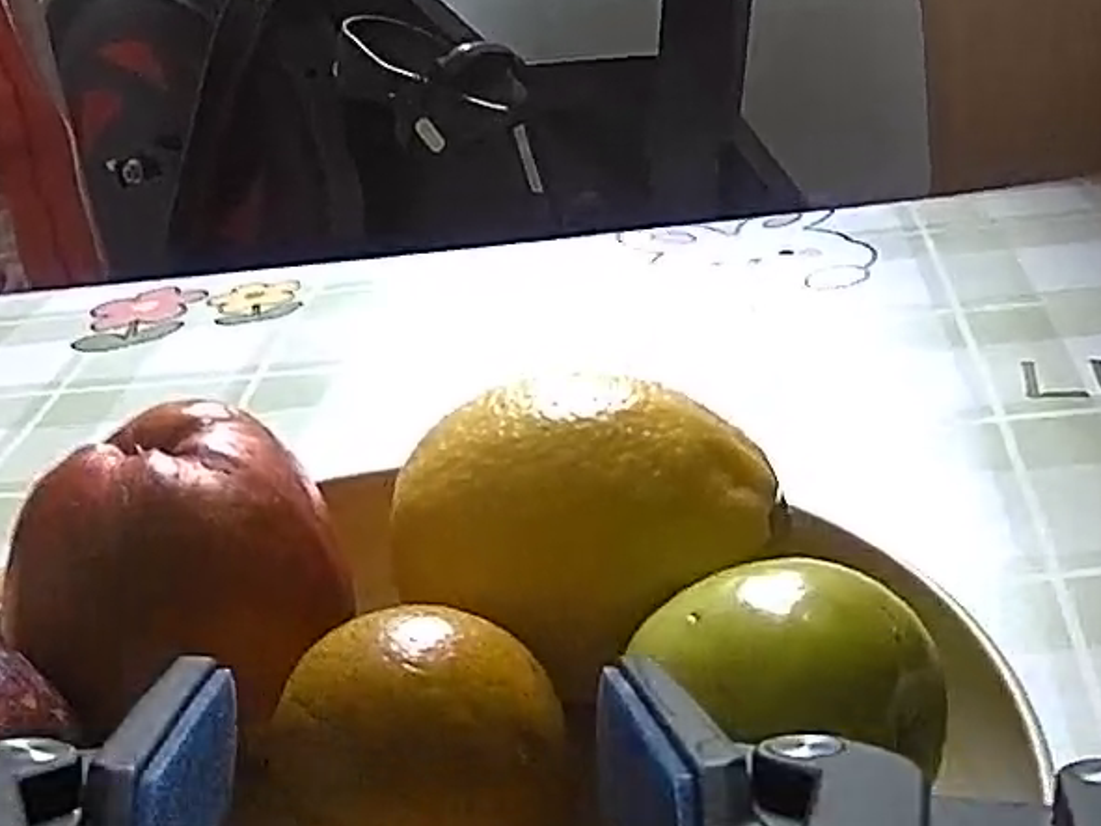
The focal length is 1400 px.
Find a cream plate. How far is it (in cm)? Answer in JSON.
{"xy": [1001, 702], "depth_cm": 18.0}
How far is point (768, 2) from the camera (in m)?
1.237
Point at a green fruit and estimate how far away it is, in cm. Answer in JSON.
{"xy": [794, 651], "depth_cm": 17.5}
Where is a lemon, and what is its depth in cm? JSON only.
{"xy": [574, 509], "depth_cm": 21.3}
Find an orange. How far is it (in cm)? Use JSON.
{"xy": [418, 772], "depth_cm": 18.1}
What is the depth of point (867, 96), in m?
1.234
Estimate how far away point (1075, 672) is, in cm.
21.8
